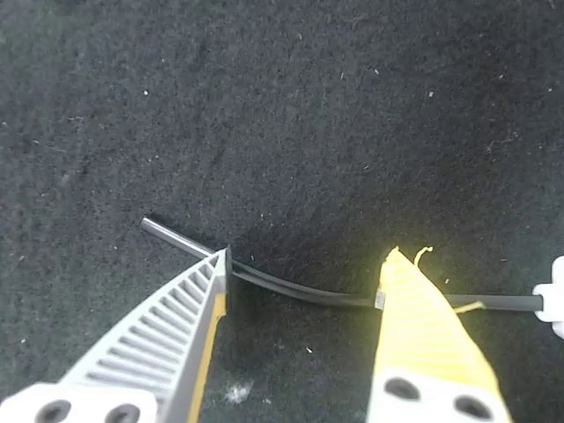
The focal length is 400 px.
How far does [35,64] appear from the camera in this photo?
12.8 cm

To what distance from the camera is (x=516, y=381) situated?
0.14 metres

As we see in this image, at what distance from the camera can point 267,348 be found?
0.13 m

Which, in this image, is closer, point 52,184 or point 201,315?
point 201,315

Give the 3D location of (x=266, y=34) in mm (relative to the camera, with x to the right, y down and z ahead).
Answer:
(-2, -56, 131)

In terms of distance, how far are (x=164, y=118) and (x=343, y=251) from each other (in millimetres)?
73

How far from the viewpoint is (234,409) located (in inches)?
5.18

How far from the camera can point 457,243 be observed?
0.439 ft

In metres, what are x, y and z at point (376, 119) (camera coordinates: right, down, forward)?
(0.035, -0.029, 0.133)

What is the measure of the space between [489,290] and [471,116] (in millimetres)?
58

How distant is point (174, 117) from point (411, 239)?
0.09 metres

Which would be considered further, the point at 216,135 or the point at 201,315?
the point at 216,135

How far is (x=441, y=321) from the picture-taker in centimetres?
9.5

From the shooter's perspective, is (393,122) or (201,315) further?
(393,122)

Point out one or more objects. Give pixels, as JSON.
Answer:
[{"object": "thin black cable", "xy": [291, 287]}]

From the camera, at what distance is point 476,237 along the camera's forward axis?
134mm

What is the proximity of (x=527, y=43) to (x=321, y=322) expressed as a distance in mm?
116

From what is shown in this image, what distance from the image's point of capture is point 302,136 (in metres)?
0.13
